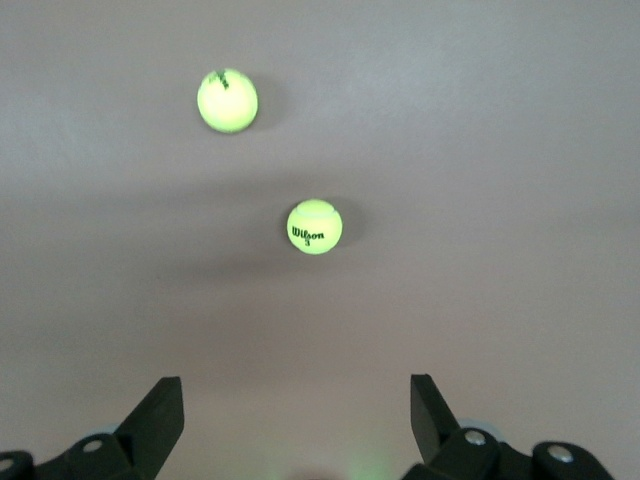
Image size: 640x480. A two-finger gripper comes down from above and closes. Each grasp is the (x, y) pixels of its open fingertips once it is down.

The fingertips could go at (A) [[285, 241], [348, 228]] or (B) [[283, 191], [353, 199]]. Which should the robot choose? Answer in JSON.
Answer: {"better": "A", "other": "slips"}

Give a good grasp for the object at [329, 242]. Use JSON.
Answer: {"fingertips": [[279, 220], [349, 229]]}

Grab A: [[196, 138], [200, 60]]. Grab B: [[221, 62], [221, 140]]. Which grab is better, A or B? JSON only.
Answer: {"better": "B", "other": "slips"}

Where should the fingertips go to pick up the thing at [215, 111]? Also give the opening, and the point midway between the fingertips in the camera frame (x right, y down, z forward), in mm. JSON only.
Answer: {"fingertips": [[222, 139], [236, 63]], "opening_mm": 87, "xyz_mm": [-108, -163, 450]}

